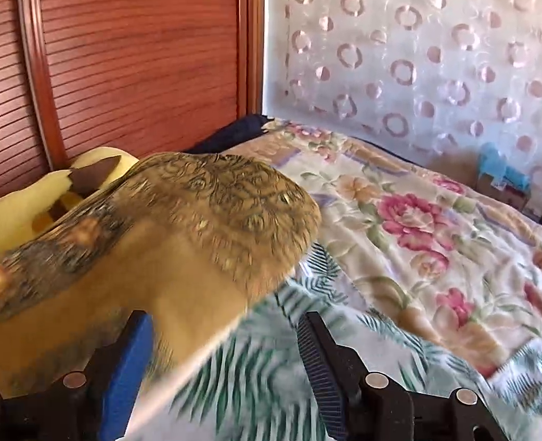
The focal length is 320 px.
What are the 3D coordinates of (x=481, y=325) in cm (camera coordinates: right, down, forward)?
(40.9, 18.7, 49.6)

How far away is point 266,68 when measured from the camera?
1.894 metres

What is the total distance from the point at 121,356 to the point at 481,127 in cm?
176.8

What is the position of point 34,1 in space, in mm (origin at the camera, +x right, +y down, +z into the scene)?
(-425, -434, 382)

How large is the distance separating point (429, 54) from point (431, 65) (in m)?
0.055

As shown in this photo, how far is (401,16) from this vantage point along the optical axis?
4.324 feet

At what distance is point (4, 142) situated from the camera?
1.571 feet

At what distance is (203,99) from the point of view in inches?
35.86

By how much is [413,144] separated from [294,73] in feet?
2.632

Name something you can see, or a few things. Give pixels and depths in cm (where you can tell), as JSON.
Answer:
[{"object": "ring-patterned curtain", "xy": [436, 17]}, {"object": "floral quilt", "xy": [426, 236], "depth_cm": 71.6}]

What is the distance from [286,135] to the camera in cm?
100.1

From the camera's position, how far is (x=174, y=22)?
0.701 meters

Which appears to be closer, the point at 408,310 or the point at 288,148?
the point at 408,310

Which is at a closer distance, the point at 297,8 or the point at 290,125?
the point at 290,125

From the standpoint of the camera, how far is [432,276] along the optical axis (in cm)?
60.1

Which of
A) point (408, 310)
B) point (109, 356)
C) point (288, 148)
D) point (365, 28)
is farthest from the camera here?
point (365, 28)

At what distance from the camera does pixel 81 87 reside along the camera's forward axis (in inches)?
22.31

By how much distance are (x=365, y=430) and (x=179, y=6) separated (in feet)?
2.983
